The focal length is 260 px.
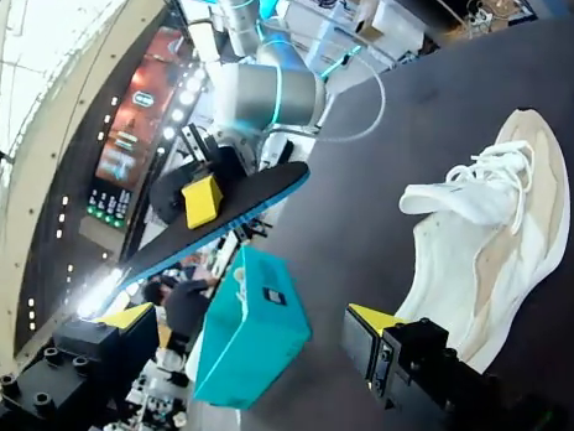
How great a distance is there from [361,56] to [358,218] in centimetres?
360.1

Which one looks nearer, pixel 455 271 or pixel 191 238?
pixel 191 238

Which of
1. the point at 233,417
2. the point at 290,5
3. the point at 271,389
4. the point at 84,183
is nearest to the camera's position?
the point at 271,389

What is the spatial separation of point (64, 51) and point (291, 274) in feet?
18.86

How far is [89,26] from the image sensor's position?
2.99 m

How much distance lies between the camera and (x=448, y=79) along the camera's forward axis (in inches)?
14.53

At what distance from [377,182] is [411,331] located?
0.46 m

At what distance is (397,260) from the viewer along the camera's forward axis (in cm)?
36.7

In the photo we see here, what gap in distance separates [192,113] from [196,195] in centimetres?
646.2

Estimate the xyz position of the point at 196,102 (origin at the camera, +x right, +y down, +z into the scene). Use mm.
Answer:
(-2145, -2761, 5649)

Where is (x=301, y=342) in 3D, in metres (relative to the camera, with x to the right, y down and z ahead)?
(0.034, 0.251, 0.477)

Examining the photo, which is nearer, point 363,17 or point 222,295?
point 222,295

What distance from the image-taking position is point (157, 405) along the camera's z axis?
145.95 inches

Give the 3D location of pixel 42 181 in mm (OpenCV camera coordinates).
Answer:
(-5135, -708, 3709)

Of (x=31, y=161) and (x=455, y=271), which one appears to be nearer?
(x=455, y=271)

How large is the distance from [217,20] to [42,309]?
8596 mm

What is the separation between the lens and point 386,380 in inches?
2.70

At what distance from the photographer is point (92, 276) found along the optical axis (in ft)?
18.37

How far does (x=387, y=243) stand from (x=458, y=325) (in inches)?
9.57

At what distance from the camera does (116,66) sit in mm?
4223

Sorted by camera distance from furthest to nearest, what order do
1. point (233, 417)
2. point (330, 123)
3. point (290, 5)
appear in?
point (290, 5) > point (233, 417) > point (330, 123)

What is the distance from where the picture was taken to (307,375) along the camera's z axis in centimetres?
41.5

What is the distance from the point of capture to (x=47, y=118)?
11.172 feet
